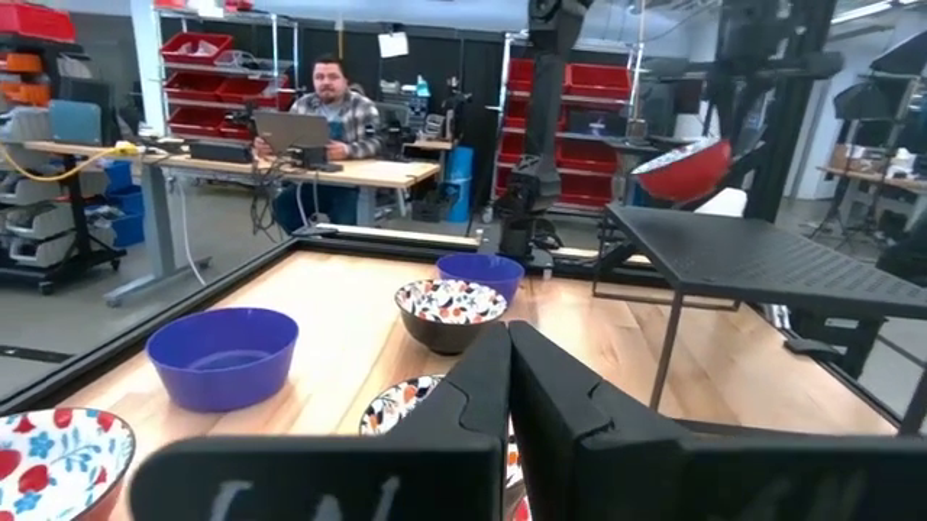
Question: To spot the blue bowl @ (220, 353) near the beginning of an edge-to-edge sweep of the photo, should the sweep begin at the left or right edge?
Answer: Left

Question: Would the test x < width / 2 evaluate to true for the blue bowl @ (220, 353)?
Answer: Yes

